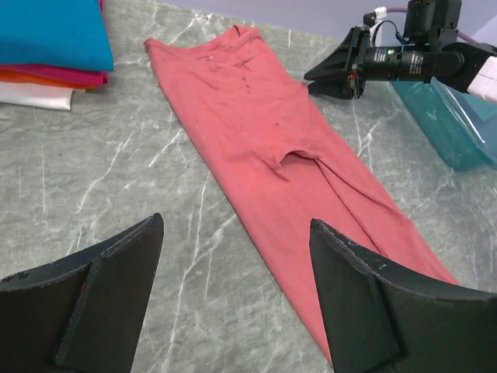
Operator check: the salmon-pink cloth t-shirt located at 285,170 left or right of TCP?
Answer:
right
State the lateral offset of the pink cloth located at 63,74 with respect to the gripper tips.
Answer:
22.1 centimetres to the left
Let me know the depth of the pink cloth located at 63,74.
Answer:
36.4 centimetres
What is the projected distance from the fingertips to the salmon-pink cloth t-shirt located at 285,170 along the approach direction?
Answer:
24.9 centimetres
